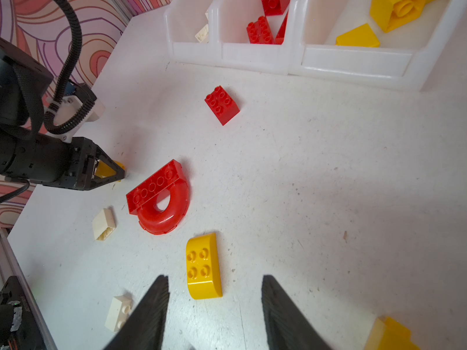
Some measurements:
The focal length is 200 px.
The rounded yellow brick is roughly 3.6 cm across.
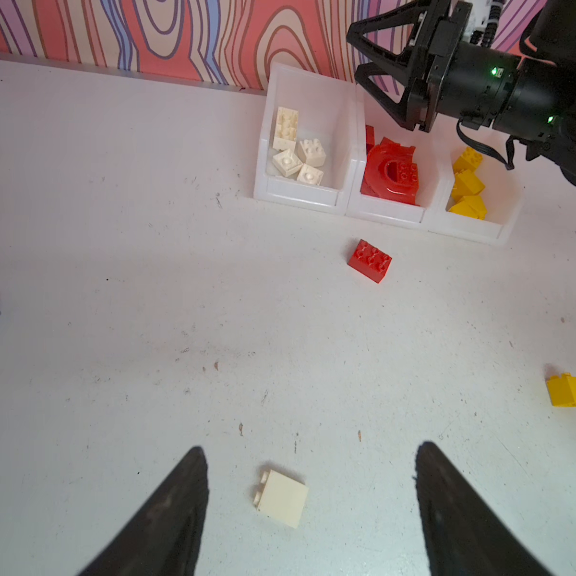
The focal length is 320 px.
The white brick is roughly 4.5 cm across.
